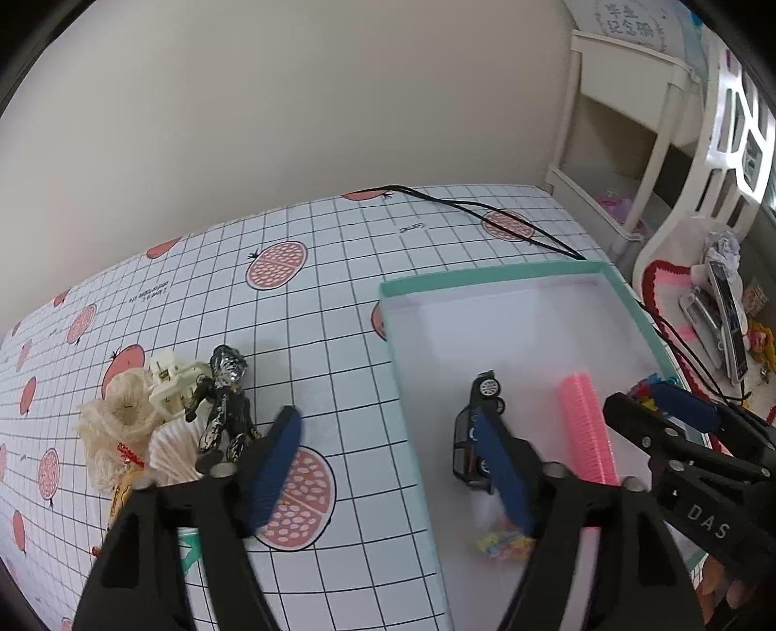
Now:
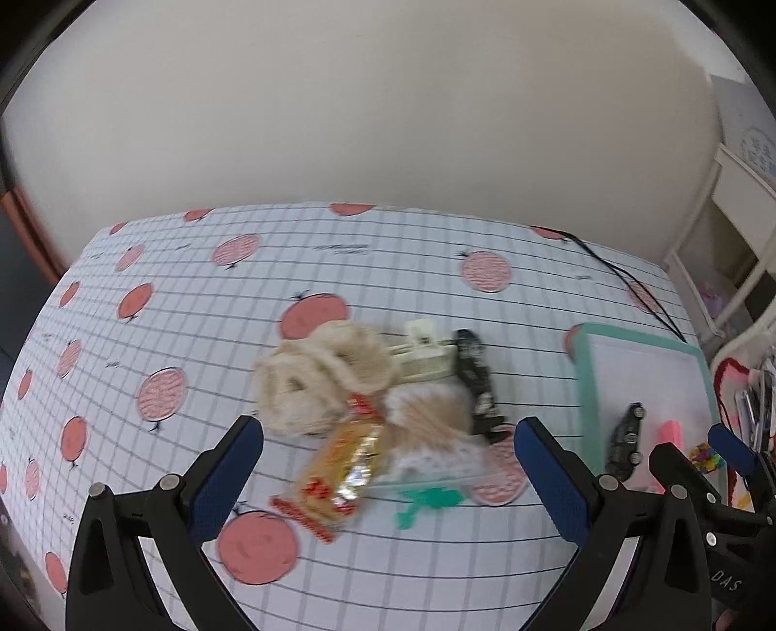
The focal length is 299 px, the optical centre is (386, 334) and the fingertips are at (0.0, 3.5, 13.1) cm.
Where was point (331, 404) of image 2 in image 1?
[113, 458]
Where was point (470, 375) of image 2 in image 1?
[212, 400]
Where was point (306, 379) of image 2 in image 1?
[93, 438]
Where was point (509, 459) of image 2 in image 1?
[297, 491]
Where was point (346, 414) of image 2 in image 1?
[124, 465]
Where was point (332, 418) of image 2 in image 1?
[118, 471]
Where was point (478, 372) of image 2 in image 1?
[216, 395]
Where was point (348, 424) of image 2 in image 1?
[125, 474]
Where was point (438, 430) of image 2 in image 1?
[180, 470]
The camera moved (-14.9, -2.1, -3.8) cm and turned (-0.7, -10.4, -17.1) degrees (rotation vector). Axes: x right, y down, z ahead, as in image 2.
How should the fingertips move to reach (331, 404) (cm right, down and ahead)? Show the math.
In image 1: (113, 458)
Lens distortion: too large to triangulate
Depth ≈ 20.7 cm
Right of the camera ≈ -4.0 cm
Down from the camera ≈ 5.0 cm
Offset = (right, down, depth) − fingertips = (-4.0, 5.0, 20.7) − (0.0, 3.5, 13.1) = (-4.0, 1.5, 7.6) cm
Between the fingers? no
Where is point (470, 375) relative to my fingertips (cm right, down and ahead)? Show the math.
In image 1: (212, 400)
Lens distortion: too large to triangulate
Depth ≈ 21.3 cm
Right of the camera = (x − centre x) × depth / focal length = (470 − 386) × 21.3 / 299 = 6.0 cm
Down from the camera = (y − centre y) × depth / focal length = (375 − 334) × 21.3 / 299 = 2.9 cm
Offset = (right, down, depth) − fingertips = (6.0, 2.9, 21.3) − (0.0, 3.5, 13.1) = (6.0, -0.6, 8.2) cm
Between the fingers? no
